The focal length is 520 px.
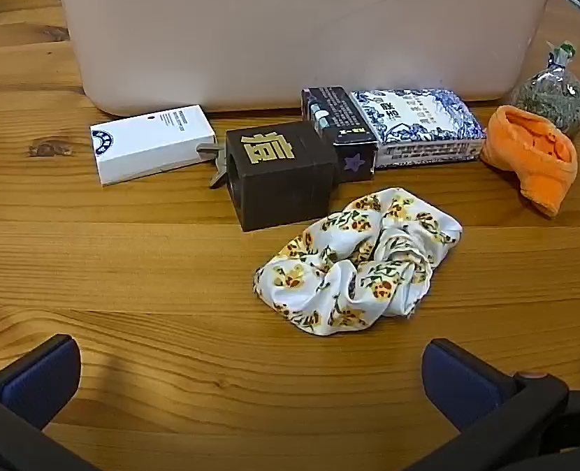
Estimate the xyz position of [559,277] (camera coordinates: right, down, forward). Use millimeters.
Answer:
(125, 20, 219)

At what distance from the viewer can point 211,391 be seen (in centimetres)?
17.2

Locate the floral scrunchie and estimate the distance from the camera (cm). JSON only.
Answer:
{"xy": [358, 272], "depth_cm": 18.9}

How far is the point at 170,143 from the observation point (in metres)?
0.242

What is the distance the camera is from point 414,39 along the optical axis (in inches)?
10.13

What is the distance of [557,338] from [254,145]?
0.152 m

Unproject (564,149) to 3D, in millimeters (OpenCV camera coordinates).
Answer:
(149, -45, 251)

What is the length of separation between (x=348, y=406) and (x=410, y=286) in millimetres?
49

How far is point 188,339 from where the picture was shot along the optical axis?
0.187 meters

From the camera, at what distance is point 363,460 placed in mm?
158

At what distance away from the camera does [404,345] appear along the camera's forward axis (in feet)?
0.625

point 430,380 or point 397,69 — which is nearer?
point 430,380

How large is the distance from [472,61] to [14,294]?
10.50 inches

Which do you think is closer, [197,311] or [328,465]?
[328,465]

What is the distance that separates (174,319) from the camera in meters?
0.192

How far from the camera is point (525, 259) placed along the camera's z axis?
22.5 centimetres

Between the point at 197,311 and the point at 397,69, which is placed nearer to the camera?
the point at 197,311

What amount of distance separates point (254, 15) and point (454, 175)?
5.13 inches
